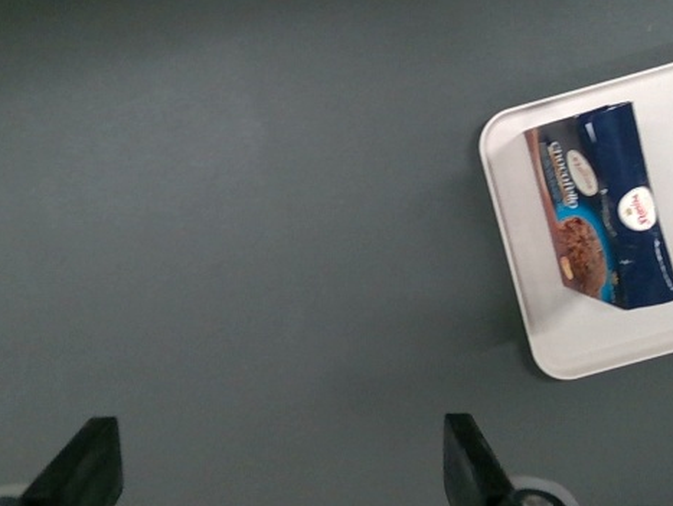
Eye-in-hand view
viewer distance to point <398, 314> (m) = 0.478
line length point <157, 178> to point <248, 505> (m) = 0.290
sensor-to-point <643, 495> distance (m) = 0.483
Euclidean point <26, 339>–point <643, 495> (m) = 0.539
